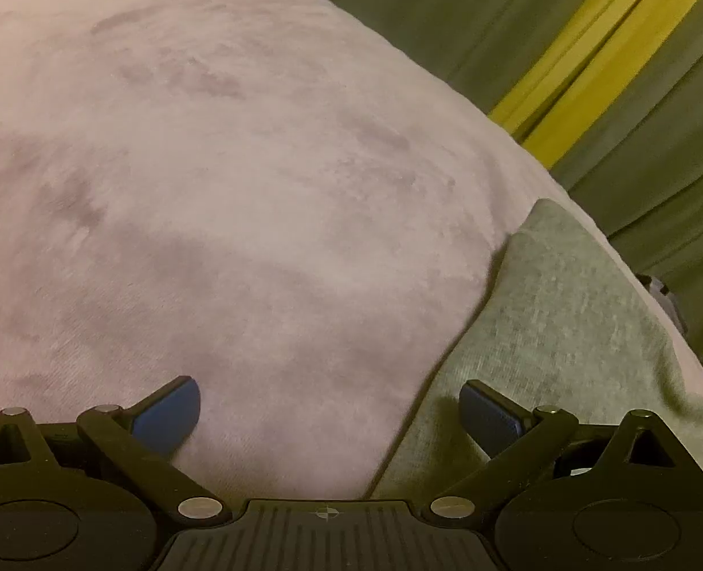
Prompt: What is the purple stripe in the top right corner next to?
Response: The stripe in the top right corner is yellow, not purple, and it is next to dark greenish-grey fabric.

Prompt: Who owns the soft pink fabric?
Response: The photo can't show who owns the pink fabric, so I can't tell.

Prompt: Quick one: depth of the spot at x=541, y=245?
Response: Close to 0.253 m.

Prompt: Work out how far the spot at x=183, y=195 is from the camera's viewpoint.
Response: The spot at x=183, y=195 sits about 0.178 m away.

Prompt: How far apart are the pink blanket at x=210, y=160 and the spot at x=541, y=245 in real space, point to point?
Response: They're about 0.201 m apart.

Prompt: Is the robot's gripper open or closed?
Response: Open

